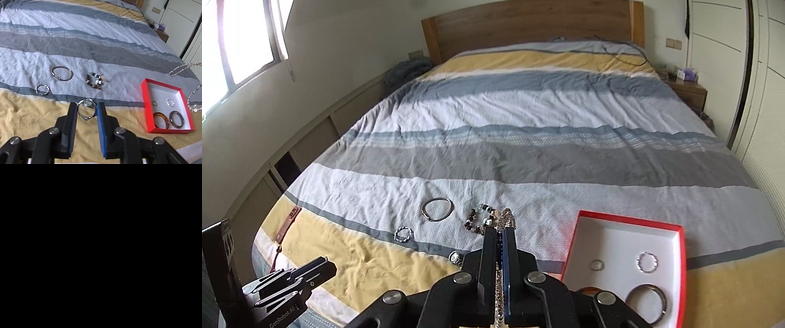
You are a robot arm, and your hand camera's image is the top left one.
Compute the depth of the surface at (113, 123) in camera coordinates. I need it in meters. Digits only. 0.091
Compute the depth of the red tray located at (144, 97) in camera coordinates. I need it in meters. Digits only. 0.429
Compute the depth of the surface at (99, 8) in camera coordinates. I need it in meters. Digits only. 1.240
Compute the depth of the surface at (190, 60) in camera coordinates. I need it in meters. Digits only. 1.383
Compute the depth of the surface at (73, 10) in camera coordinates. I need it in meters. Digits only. 0.947
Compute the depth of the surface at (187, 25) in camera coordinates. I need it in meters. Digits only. 1.382
